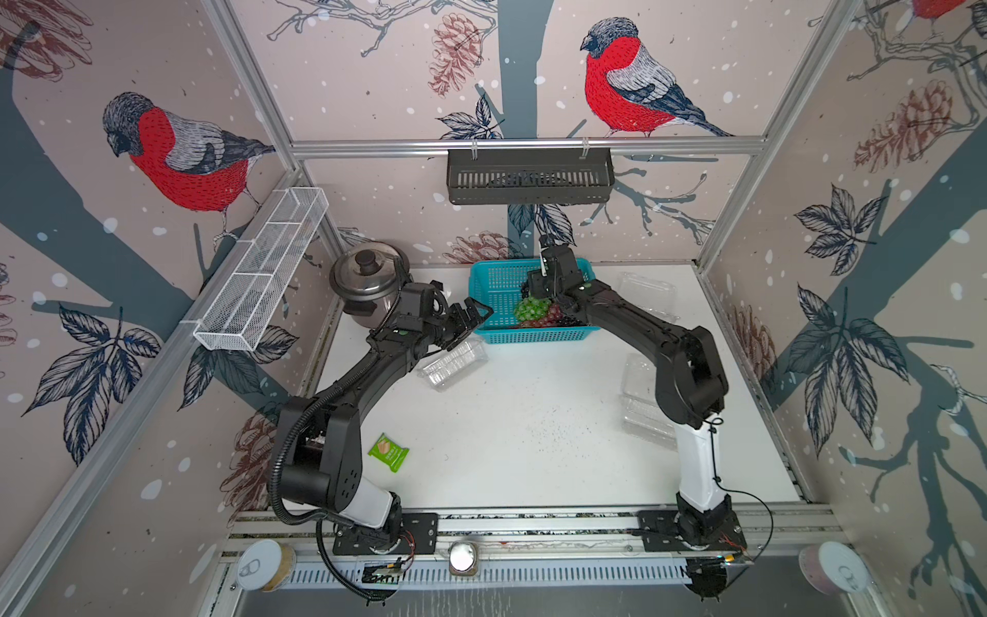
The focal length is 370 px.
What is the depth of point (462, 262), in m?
1.291
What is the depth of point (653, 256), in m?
1.266
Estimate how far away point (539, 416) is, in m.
0.912
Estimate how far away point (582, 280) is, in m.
0.771
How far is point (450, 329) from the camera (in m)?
0.778
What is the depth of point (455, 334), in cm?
79.1
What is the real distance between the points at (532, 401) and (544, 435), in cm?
8.9
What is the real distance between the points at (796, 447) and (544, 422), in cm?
59.6
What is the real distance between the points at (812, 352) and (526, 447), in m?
0.655
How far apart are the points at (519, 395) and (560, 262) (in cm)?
38.4
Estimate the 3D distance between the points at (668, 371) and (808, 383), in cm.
51.4
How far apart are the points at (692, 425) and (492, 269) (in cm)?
69.6
